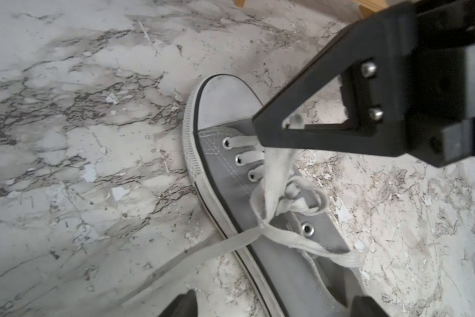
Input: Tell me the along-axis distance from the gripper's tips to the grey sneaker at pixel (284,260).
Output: 70 mm.
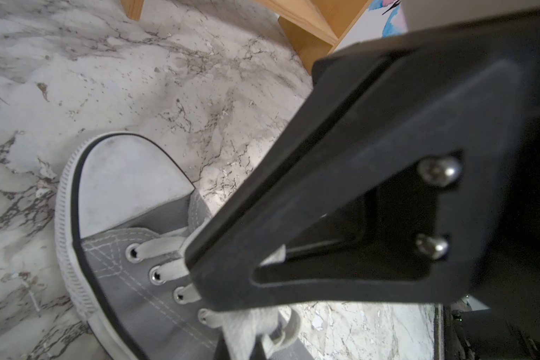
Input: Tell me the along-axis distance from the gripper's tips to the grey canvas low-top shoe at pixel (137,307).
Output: 22 mm.
